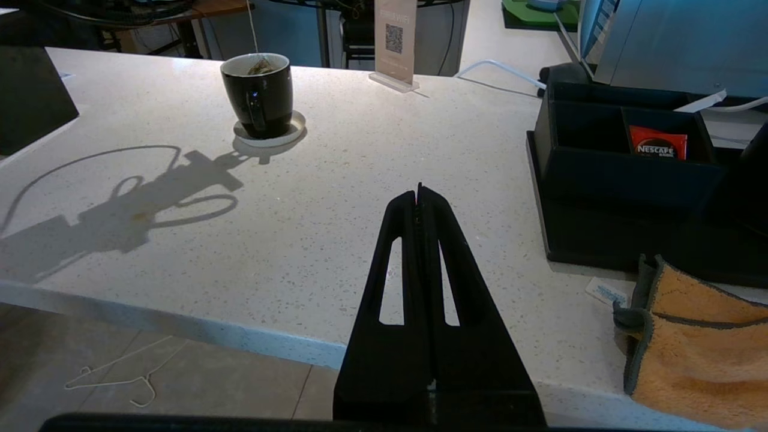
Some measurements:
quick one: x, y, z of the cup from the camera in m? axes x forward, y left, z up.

(0.489, 0.161, 0.159)

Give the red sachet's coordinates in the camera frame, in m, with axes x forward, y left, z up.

(0.443, -0.315, 0.087)

